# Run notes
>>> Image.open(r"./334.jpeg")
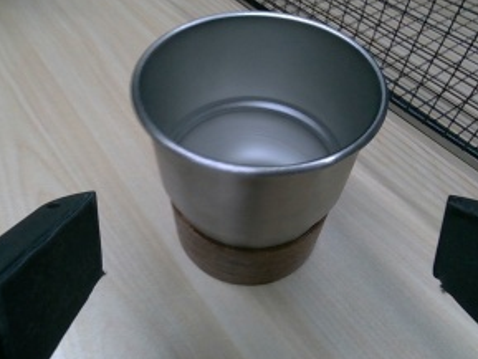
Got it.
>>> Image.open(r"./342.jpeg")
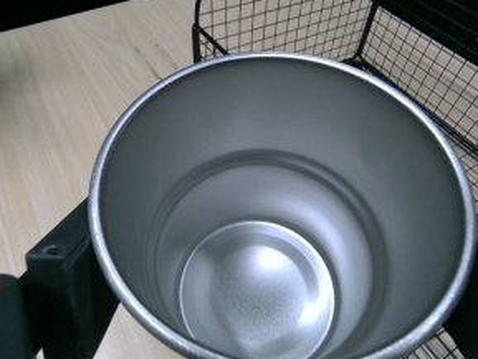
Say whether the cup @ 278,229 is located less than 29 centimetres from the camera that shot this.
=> yes
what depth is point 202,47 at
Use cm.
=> 43.1 centimetres
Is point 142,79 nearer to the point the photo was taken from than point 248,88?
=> no
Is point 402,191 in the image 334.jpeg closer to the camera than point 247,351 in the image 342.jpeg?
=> no
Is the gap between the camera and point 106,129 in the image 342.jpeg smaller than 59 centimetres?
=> yes
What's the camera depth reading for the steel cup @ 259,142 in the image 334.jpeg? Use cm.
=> 16.2 centimetres
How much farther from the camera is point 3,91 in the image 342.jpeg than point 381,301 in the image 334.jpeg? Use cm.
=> 21.5 centimetres
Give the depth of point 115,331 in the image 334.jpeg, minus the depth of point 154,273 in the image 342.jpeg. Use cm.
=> 5.3 centimetres
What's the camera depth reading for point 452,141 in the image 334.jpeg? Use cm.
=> 20.8 centimetres
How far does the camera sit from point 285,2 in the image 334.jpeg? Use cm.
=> 30.8 centimetres
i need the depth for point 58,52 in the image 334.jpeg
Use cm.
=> 26.1 centimetres
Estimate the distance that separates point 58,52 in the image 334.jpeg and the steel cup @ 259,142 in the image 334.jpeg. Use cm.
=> 19.0 centimetres
